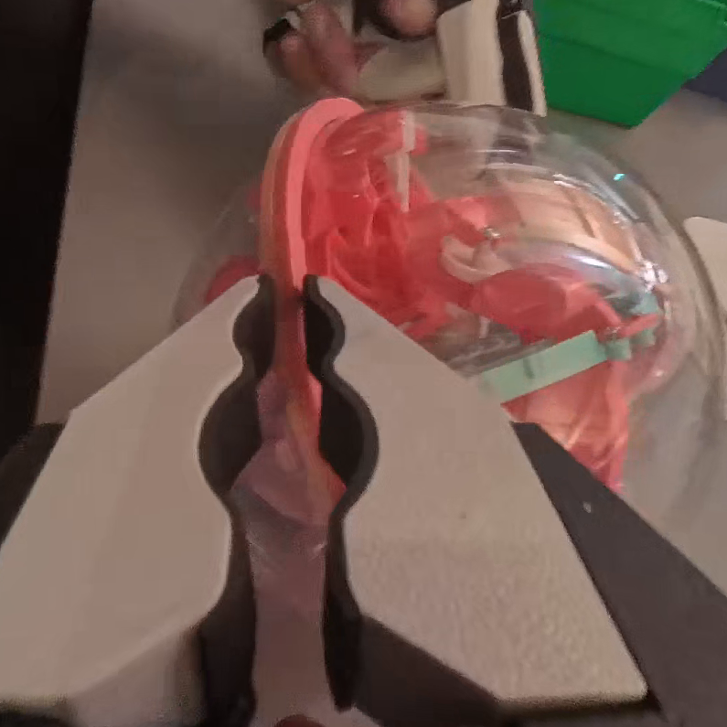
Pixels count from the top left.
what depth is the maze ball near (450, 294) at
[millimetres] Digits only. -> 159
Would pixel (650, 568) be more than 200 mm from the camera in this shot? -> no
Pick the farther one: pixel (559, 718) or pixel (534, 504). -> pixel (534, 504)
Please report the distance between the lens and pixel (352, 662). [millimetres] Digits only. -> 73
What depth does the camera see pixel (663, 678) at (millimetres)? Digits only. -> 69
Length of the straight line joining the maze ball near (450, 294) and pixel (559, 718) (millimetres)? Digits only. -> 104
